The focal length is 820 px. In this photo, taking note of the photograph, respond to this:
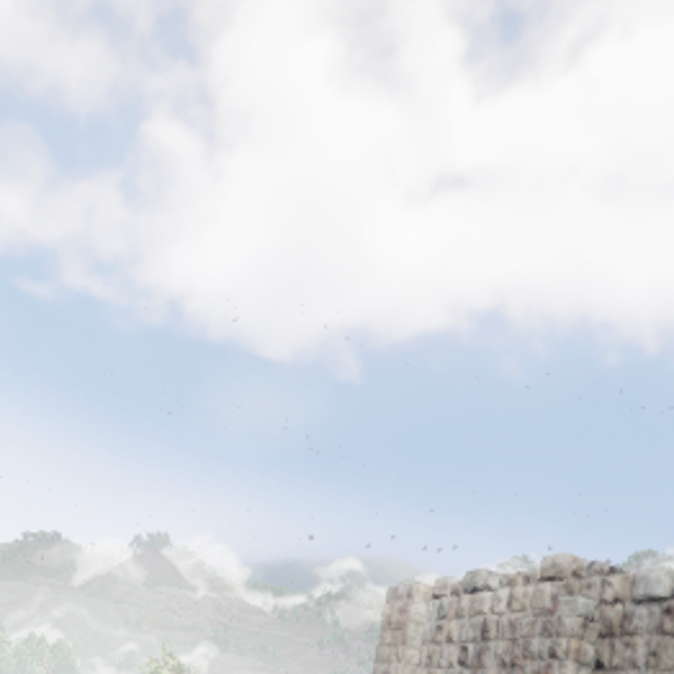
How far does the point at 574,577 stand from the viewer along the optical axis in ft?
43.0

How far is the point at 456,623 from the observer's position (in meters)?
15.5

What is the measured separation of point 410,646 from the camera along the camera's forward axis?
16.2m

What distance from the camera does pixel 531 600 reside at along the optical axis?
543 inches

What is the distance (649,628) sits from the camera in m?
11.3

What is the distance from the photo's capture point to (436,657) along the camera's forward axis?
15.6 metres

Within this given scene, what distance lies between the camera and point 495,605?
14.6m

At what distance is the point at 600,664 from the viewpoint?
11.8m

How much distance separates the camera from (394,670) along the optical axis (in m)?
16.1
